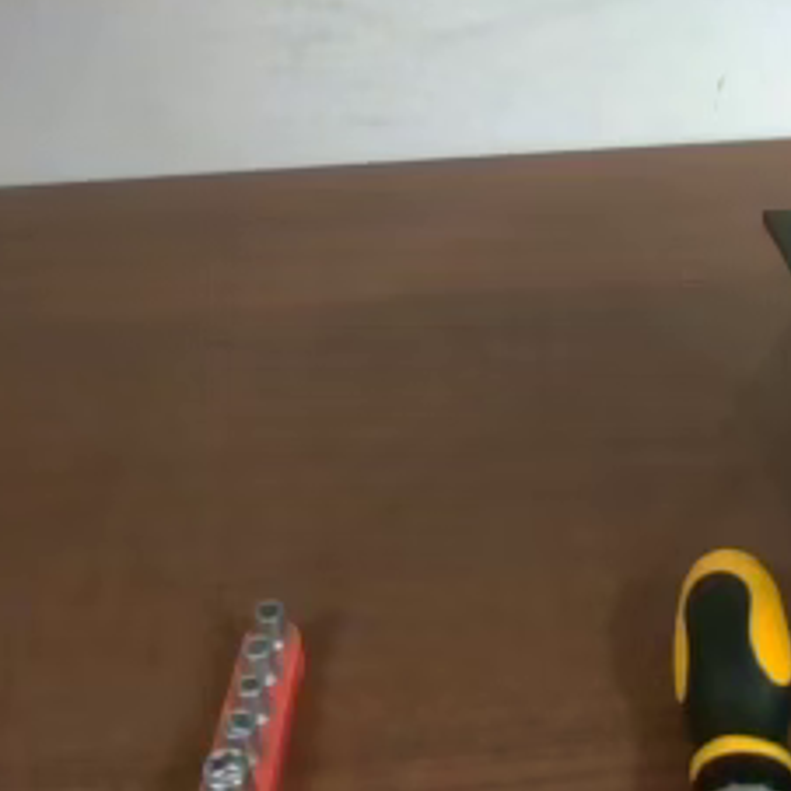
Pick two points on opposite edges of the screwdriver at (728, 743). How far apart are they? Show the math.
True size ≈ 2.2 cm
Endpoints: (690, 745), (784, 742)
Apparent size = √((784 - 690)² + (745 - 742)²) = 94 px
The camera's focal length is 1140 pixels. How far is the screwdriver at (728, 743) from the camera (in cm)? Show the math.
Distance = focal length · true size / apparent size = 1140 · 2.2 / 94 = 26.7 cm
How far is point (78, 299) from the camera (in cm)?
50.5
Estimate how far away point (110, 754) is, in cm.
29.7
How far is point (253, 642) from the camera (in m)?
0.306
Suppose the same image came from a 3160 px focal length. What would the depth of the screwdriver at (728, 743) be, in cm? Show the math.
Distance = focal length · true size / apparent size = 3160 · 2.2 / 94 = 74.0 cm
